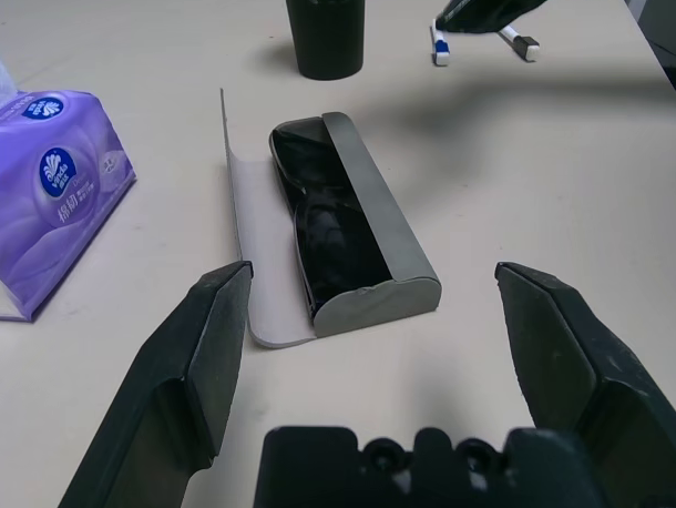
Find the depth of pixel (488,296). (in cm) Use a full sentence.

Seen from the camera, pixel (488,296) lies at a depth of 20.0 cm.

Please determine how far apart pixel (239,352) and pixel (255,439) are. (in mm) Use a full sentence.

Taking depth into account, pixel (239,352) and pixel (255,439) are 67 mm apart.

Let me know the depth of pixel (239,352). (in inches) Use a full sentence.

Pixel (239,352) sits 4.4 in from the camera.

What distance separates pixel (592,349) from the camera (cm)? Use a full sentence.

From the viewpoint of this photo, pixel (592,349) is 8.1 cm away.

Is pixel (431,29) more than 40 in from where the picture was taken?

no

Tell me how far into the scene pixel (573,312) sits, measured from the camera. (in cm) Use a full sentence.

In camera coordinates, pixel (573,312) has a depth of 9.1 cm.

